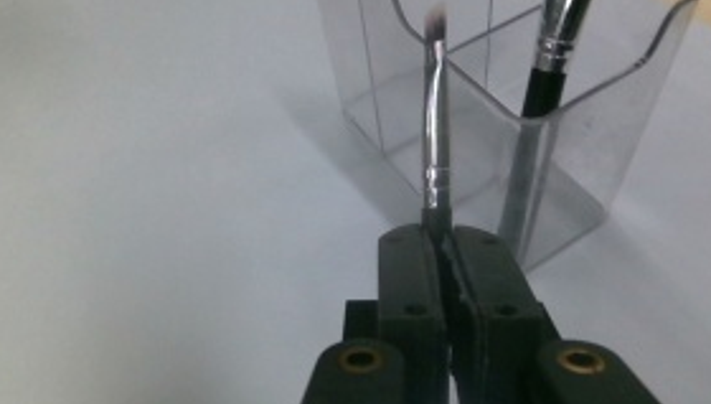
Behind pixel <389, 156>, at a greater camera distance, sits pixel <702, 11>, by 7.4cm.
The real-world distance between pixel <425, 275> and pixel <245, 166> is approximately 18.9cm.
Pixel <3, 323> sits 22.8cm from the camera.
Pixel <633, 146> is at a depth of 18.0cm.
Pixel <245, 166> appears at a camera distance of 26.3cm.
Of pixel <171, 374> and pixel <425, 275>, the lower depth value goes to pixel <425, 275>.
